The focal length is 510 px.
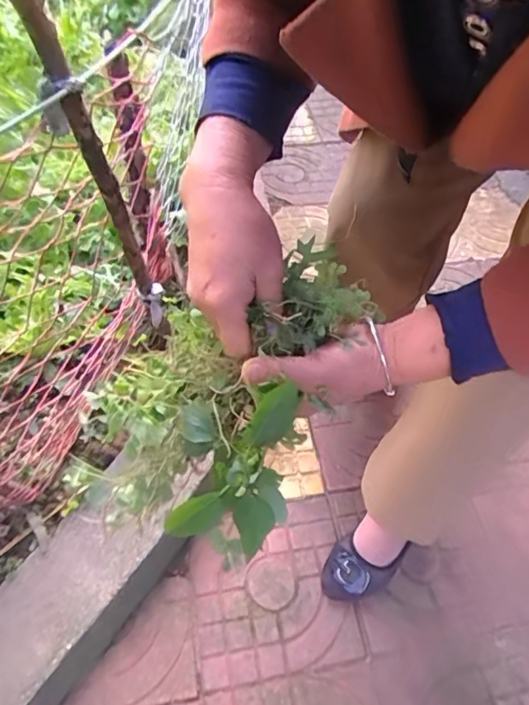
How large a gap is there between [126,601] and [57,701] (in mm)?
140

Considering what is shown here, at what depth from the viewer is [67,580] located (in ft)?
2.208

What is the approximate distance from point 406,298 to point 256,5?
446 millimetres

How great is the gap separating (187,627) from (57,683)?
179mm

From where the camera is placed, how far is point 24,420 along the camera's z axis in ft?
2.170

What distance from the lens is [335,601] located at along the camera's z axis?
0.790 meters

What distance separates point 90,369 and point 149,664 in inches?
16.89

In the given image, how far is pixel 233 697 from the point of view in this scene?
2.313ft

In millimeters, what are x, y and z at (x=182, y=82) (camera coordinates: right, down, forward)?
(-219, -724, 1360)

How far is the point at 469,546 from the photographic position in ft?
2.800

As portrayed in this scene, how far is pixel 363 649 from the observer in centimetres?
76.0

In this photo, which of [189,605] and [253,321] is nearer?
[253,321]

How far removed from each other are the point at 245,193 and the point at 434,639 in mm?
747

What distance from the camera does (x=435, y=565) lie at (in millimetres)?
833

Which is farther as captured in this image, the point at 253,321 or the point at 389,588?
the point at 389,588

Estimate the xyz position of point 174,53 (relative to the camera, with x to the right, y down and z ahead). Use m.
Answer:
(-0.242, -0.801, 1.354)

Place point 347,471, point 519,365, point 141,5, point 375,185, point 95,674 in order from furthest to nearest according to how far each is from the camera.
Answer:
point 141,5 → point 347,471 → point 95,674 → point 375,185 → point 519,365

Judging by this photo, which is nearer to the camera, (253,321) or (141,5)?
(253,321)

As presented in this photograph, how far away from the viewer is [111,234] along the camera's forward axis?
961 mm

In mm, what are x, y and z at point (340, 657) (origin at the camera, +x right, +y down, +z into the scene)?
(113, 452, 750)

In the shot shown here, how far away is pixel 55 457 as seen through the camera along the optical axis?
0.737 metres

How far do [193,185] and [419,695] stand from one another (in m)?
0.771

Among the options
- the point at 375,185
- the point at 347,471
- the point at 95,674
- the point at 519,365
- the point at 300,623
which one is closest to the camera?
the point at 519,365
